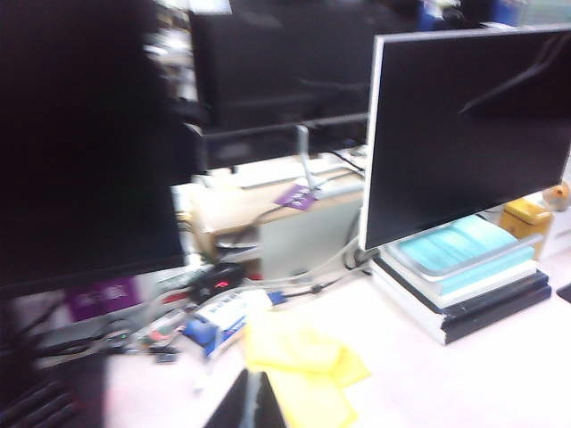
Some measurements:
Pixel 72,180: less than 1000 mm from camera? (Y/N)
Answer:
Y.
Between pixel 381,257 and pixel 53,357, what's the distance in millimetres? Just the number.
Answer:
629
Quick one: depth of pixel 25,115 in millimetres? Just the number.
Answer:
372
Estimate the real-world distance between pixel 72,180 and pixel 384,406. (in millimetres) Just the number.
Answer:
527
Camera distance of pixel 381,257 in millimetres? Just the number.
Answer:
863
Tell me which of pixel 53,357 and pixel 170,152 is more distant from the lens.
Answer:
pixel 53,357
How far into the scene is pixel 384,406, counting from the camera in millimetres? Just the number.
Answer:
616
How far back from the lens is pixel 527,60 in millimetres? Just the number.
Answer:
647
